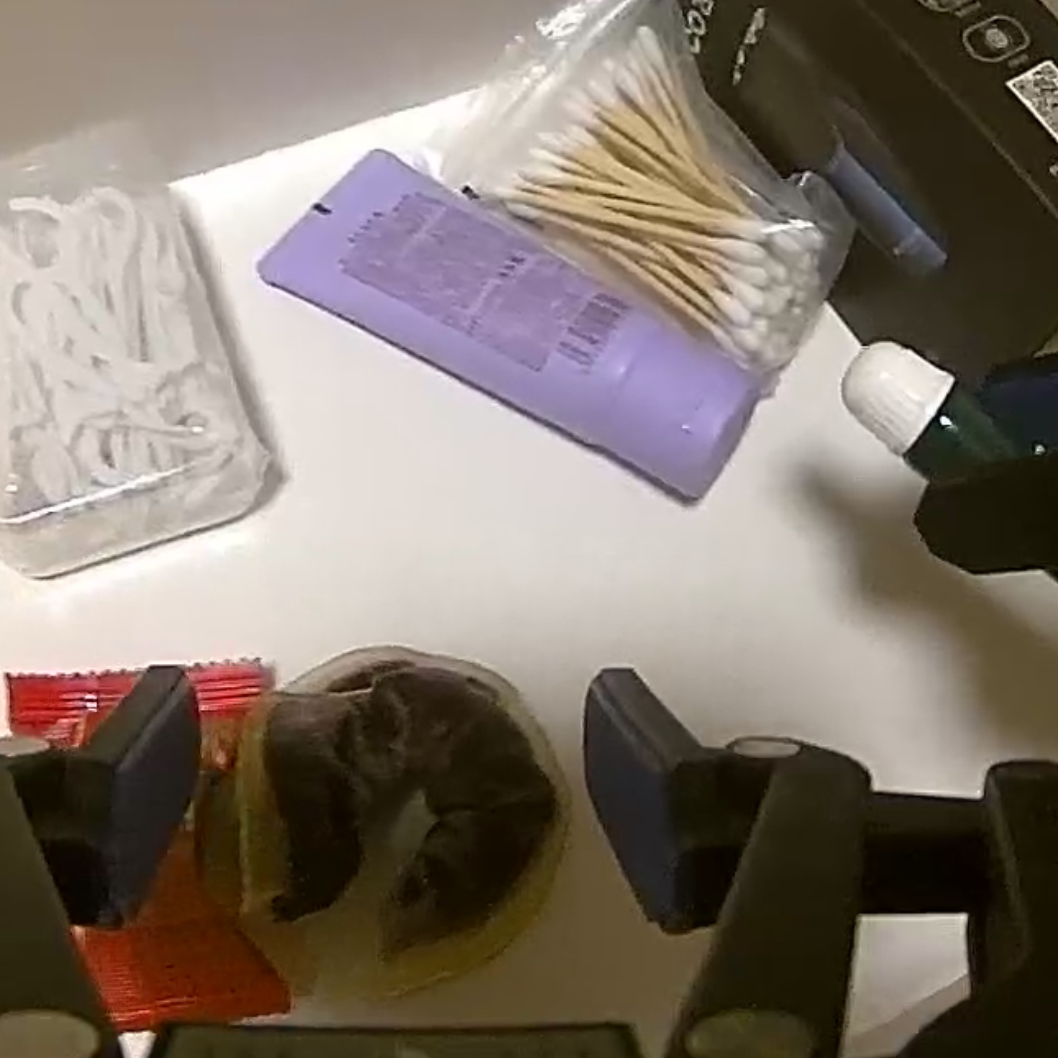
To grasp the purple tube, what opening width is needed? (in centimetres) Digits only.
3.3
Can you measure the purple tube @ (x=451, y=282) to the black carton @ (x=852, y=23)? (in centimetres) Digits only.
10.1
Identify whichever of the purple tube and the black carton lies farther from the camera.
purple tube
